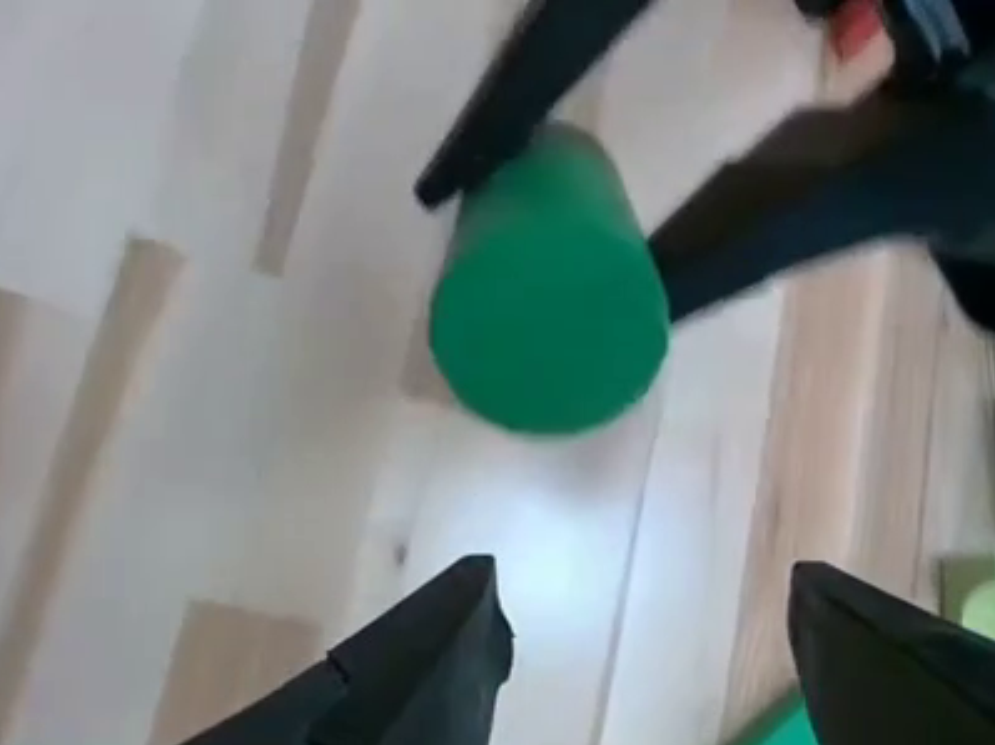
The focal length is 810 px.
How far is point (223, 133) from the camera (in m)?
0.249
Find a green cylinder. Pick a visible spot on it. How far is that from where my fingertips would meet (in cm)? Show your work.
Where the fingertips would meet: at (657, 590), depth: about 10.9 cm
Green cylinder: at (549, 302), depth: about 9.6 cm
Forward = object depth - fingertip depth = 9.6 - 10.9 = -1.3 cm
Right of the fingertips: about -1.4 cm
Down from the fingertips: about -3.6 cm
Straight-line distance = sqrt(forward^2 + right^2 + down^2) = sqrt((-1.3)^2 + (-1.4)^2 + (-3.6)^2) = 4.1 cm
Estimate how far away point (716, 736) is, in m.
0.279
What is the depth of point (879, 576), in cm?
31.2
